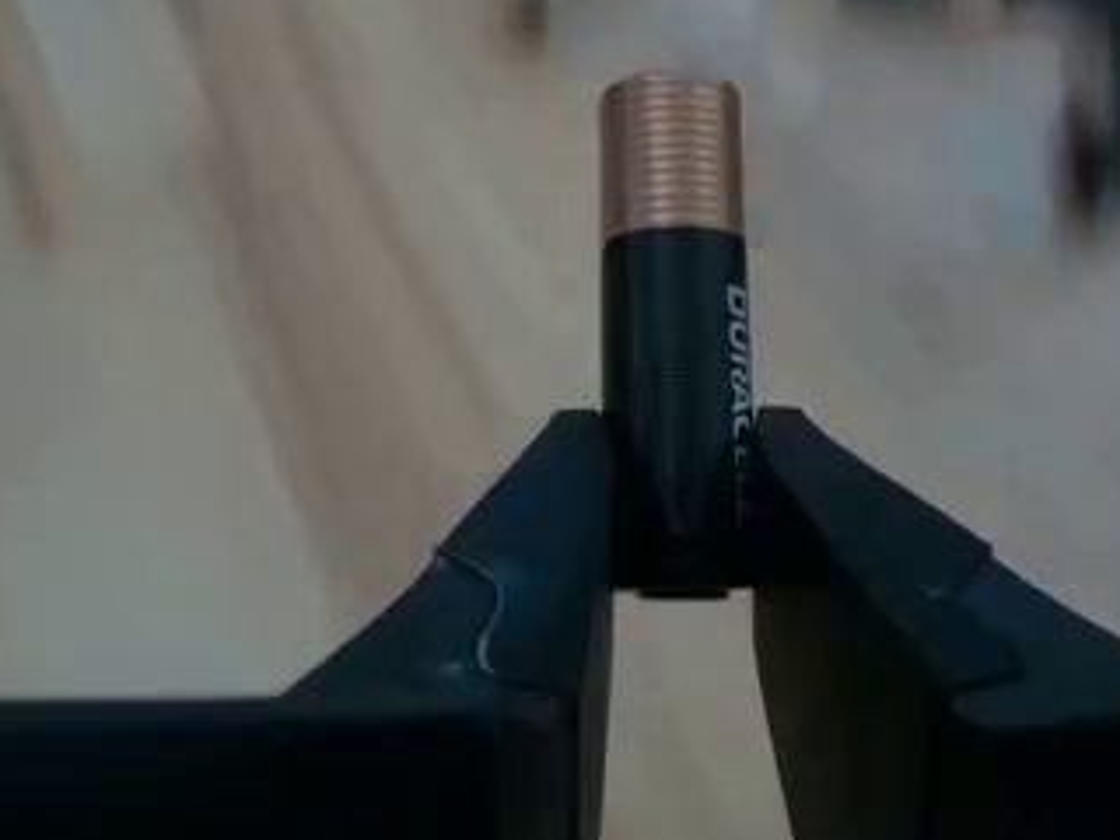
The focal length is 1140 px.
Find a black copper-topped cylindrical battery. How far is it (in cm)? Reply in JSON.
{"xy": [677, 285], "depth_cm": 10.2}
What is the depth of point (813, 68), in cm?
33.3
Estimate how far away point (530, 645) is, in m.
0.063
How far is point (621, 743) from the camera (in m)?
0.232
